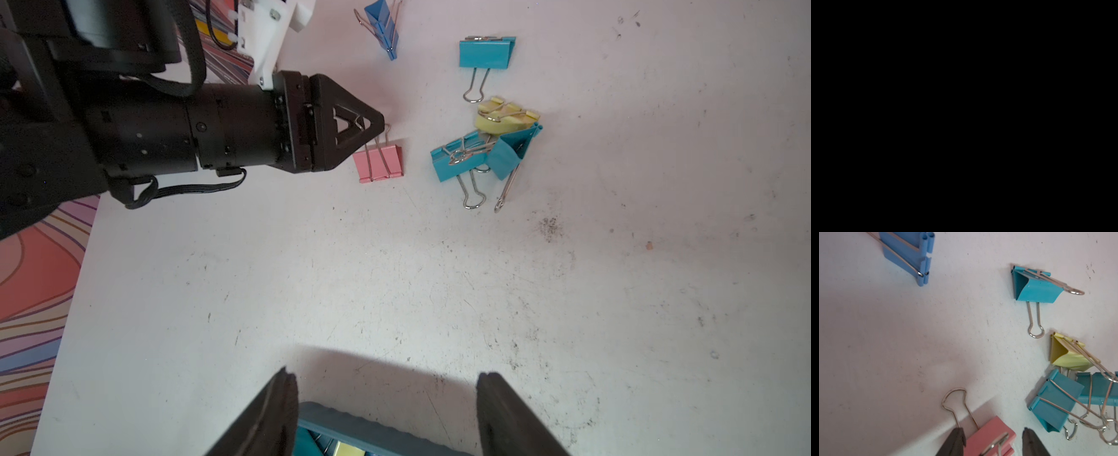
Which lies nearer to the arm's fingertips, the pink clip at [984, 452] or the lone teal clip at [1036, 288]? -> the pink clip
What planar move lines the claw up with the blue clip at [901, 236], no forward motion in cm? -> 5.1 cm left; 9.9 cm up
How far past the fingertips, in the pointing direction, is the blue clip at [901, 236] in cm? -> 4.7 cm
